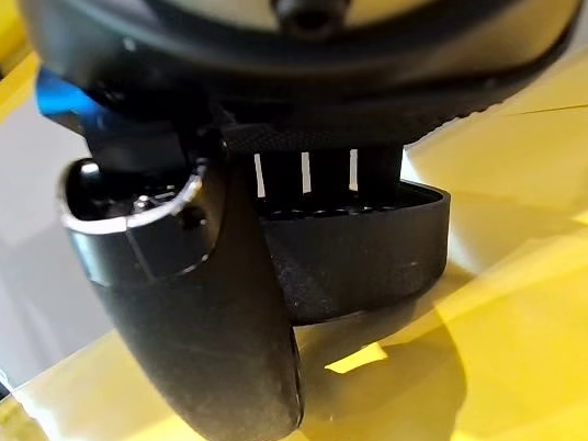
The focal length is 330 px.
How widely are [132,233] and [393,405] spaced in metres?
0.094

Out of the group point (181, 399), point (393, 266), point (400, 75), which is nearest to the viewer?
point (400, 75)

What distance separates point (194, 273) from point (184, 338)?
1.5cm

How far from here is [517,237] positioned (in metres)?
0.140

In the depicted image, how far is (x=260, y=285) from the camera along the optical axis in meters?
0.069

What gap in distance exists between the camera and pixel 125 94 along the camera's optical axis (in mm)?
57

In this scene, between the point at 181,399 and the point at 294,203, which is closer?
the point at 181,399

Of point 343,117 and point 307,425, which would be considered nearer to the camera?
point 343,117

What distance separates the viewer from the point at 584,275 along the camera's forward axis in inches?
4.15

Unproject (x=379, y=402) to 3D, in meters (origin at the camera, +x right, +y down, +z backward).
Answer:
(0.028, 0.059, -0.106)

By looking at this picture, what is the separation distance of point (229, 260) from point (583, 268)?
0.387 ft

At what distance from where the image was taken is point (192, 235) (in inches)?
2.28

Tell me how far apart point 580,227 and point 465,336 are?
0.216 feet

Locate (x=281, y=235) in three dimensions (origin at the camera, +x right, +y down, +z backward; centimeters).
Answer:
(-0.4, 0.4, -9.2)

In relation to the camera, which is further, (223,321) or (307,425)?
(307,425)

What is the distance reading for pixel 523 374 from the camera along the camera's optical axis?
0.288 ft

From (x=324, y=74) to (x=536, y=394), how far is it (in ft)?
0.303

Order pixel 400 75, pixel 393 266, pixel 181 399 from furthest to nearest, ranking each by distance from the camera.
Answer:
pixel 393 266
pixel 181 399
pixel 400 75

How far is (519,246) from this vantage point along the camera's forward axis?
0.441ft

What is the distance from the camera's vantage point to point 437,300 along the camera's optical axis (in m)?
0.129

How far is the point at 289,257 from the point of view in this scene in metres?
0.093

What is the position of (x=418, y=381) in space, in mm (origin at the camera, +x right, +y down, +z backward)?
(40, 52, -105)

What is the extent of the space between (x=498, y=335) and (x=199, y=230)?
0.099 meters
